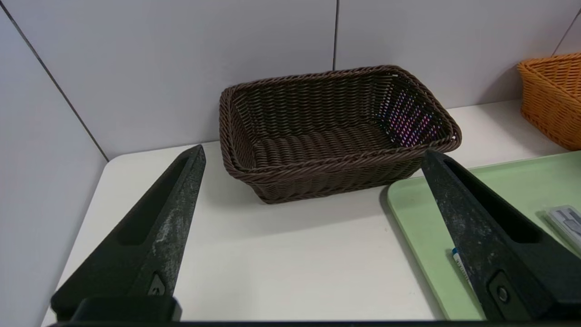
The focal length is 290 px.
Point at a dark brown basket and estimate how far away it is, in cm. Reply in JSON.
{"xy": [329, 133], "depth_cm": 50.7}
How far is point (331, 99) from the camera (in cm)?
48.4
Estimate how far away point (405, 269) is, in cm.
34.1
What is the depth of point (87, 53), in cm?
38.6
